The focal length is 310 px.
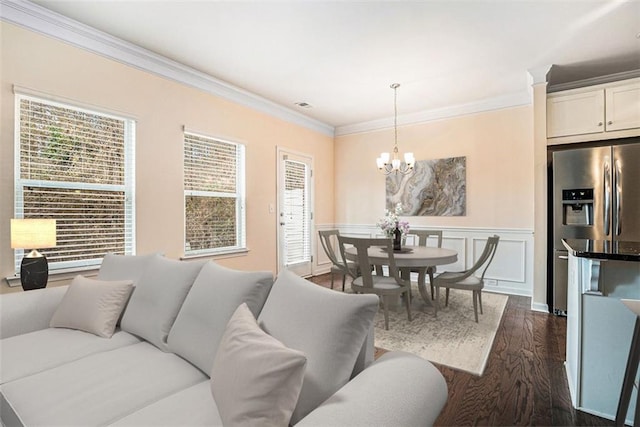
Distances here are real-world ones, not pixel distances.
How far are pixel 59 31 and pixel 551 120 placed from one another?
512cm

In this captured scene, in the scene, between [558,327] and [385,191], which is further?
[385,191]

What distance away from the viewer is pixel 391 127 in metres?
5.50

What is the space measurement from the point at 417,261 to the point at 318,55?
2.34 m

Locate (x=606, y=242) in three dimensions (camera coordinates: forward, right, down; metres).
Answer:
(2.03, 1.85, 0.19)

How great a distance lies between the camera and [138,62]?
126 inches

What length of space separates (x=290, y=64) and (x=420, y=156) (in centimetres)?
272

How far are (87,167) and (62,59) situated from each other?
0.92 metres

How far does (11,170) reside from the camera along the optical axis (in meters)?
2.42

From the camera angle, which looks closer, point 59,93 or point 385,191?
point 59,93

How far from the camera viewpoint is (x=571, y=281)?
2.09 meters

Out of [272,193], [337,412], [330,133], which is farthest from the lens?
[330,133]

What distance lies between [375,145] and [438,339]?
371cm

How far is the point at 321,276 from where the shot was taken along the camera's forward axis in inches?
222

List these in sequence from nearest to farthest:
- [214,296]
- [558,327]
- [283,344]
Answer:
[283,344], [214,296], [558,327]

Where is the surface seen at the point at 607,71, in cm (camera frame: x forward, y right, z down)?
(365, 334, -165)

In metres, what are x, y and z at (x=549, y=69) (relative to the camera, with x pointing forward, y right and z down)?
(3.54, 2.59, -1.62)

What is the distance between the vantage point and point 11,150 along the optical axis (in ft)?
7.95

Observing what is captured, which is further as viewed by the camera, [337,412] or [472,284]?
[472,284]

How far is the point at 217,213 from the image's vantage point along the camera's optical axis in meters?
4.04

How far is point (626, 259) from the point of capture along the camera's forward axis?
1.51 m

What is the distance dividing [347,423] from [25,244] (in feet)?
8.49

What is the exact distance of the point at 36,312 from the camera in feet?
6.53
